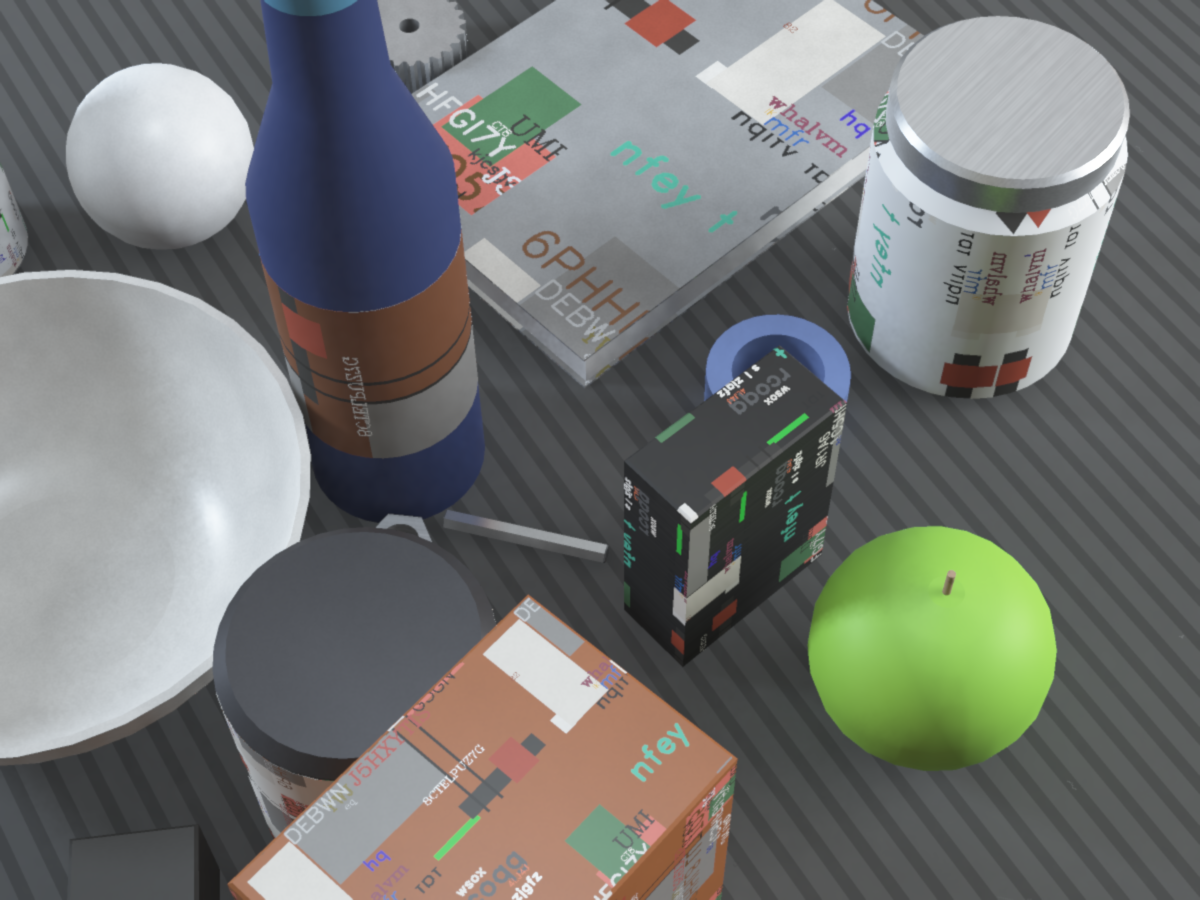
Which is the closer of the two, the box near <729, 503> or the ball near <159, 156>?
box

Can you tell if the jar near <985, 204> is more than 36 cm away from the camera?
Yes

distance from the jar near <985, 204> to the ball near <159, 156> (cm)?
28.2

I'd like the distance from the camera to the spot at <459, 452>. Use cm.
62.1

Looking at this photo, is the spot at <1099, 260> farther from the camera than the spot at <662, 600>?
Yes

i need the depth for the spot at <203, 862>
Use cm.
54.0

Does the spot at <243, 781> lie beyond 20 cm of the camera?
Yes

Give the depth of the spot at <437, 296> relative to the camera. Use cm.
55.2

